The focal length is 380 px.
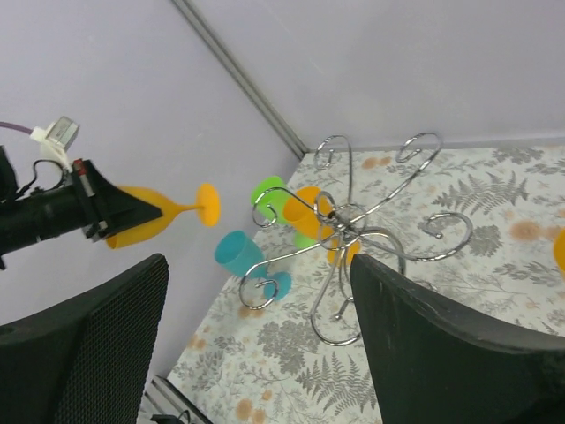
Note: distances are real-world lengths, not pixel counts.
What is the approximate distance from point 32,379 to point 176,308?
92.3 cm

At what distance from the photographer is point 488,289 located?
0.596 m

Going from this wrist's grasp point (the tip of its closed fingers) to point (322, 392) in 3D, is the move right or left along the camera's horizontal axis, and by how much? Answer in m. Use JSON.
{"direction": "right", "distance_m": 0.076}

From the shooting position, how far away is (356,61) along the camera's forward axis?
77.8 cm

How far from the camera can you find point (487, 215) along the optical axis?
0.674 metres

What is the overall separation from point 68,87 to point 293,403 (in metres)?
0.735

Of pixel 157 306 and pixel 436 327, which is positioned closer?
pixel 436 327

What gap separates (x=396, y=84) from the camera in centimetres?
77.6

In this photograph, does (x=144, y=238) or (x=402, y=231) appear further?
(x=402, y=231)

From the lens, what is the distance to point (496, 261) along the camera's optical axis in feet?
2.021

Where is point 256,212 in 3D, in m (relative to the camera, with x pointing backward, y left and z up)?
(-1.066, 0.074, -0.002)

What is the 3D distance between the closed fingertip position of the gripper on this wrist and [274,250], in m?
0.794

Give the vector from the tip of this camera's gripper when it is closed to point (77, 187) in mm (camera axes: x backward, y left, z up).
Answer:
(-300, 240, 49)

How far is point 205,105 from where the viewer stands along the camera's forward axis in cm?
93.8

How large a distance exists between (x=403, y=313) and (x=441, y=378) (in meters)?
0.022

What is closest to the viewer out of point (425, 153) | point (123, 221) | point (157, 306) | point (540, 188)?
point (157, 306)

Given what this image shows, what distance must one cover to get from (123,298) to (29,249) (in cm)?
75.6

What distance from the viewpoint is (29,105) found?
27.22 inches

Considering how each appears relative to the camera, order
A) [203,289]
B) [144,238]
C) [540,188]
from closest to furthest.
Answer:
1. [144,238]
2. [540,188]
3. [203,289]

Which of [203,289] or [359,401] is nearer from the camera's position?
[359,401]

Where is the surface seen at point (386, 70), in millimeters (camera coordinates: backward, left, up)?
(-760, -202, 277)

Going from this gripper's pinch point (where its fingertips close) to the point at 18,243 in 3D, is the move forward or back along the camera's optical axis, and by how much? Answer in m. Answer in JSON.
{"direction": "forward", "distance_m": 0.268}

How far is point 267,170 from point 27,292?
25.68 inches

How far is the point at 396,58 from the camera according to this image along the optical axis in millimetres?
727

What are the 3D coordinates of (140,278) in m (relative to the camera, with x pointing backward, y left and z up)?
(-0.116, 0.044, -0.021)

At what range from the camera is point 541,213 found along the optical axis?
24.54 inches

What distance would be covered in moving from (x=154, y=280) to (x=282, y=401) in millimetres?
629
